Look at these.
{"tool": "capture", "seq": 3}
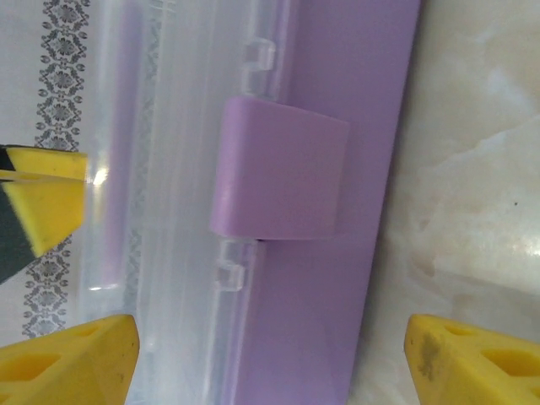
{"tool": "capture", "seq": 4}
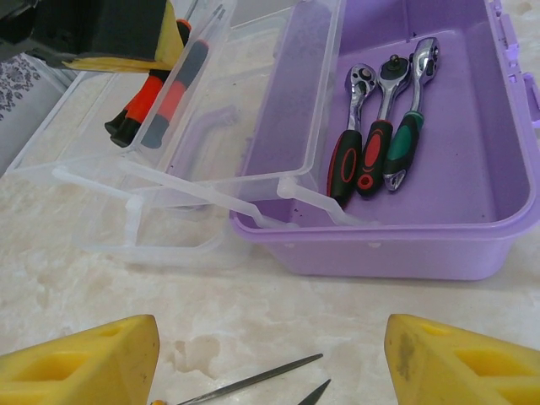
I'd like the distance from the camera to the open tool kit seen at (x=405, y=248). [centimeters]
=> 16
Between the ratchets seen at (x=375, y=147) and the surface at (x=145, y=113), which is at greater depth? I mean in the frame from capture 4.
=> ratchets seen at (x=375, y=147)
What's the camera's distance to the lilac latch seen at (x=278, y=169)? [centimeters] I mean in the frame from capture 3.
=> 11
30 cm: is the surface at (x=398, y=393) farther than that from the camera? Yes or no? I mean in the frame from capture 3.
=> No
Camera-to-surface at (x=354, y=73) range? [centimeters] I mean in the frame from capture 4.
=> 30
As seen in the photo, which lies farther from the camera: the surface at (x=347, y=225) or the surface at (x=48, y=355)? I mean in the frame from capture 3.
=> surface at (x=347, y=225)
